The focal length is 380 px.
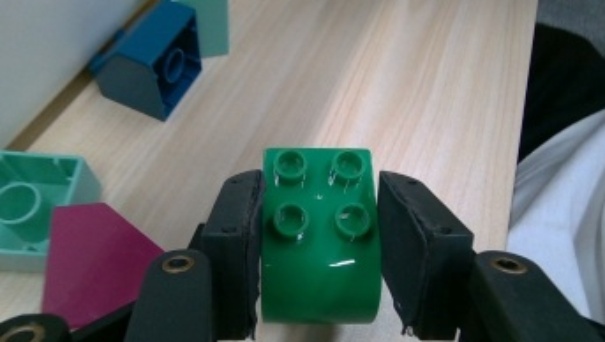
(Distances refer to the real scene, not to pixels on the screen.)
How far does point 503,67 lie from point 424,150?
7.3cm

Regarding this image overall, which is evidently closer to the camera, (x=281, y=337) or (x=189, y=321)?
(x=189, y=321)

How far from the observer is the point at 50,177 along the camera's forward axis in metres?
0.119

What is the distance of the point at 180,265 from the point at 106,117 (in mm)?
106

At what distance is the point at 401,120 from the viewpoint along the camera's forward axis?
17.0 cm

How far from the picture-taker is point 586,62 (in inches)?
11.41

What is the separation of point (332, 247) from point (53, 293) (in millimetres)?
67

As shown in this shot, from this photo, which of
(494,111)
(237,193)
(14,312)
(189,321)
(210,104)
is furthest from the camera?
(494,111)

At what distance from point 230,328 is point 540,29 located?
0.351 meters

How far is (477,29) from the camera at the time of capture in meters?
0.208

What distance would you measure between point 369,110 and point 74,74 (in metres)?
0.119

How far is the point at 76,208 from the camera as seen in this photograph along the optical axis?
0.098 m

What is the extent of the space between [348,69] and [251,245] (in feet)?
0.412

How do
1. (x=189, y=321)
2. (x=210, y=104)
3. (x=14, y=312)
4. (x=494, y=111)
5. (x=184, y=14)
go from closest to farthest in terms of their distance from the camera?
(x=189, y=321), (x=14, y=312), (x=184, y=14), (x=210, y=104), (x=494, y=111)

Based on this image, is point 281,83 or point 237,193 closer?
point 237,193

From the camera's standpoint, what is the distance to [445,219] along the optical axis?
7.4 centimetres

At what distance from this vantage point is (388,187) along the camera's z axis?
8.9 centimetres

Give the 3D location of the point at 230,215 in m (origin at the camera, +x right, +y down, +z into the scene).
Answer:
(-0.015, 0.009, 0.078)

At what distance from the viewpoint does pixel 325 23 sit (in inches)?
7.60

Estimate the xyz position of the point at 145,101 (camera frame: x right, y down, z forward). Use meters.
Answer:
(-0.060, -0.026, 0.144)

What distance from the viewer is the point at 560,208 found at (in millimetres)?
188

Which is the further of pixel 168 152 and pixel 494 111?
pixel 494 111

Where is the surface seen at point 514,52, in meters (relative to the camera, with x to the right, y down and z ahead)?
(0.109, -0.061, 0.203)
